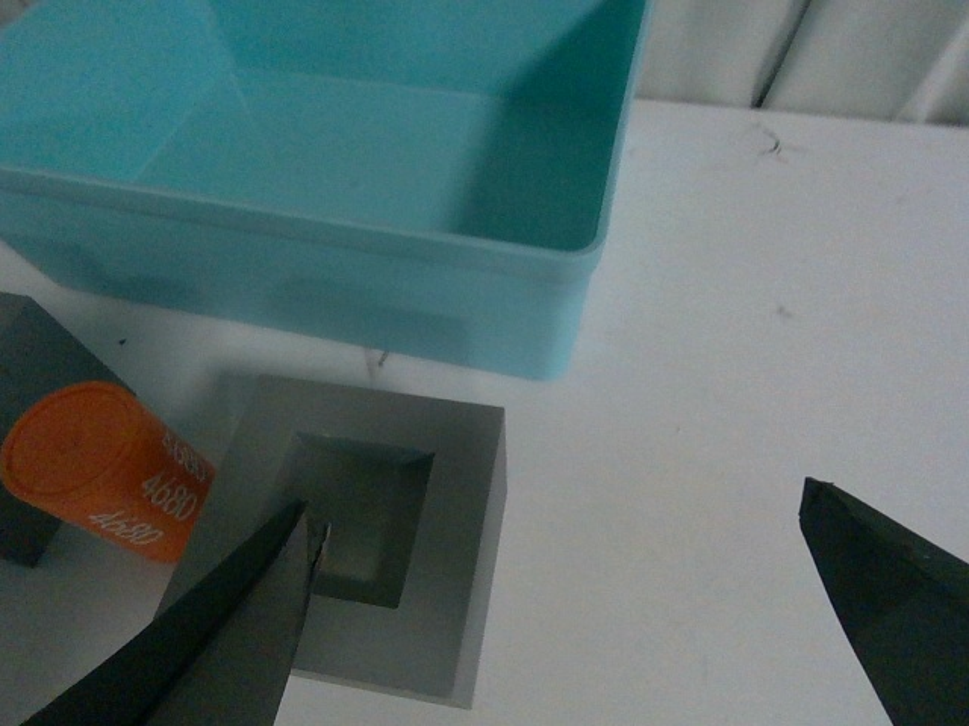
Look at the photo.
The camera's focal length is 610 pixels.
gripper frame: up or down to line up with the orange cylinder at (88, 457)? Down.
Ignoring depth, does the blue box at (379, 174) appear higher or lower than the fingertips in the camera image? Higher.
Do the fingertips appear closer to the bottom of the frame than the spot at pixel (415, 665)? No.
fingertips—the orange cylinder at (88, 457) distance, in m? Approximately 0.170 m.
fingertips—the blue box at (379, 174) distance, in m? Approximately 0.332 m.
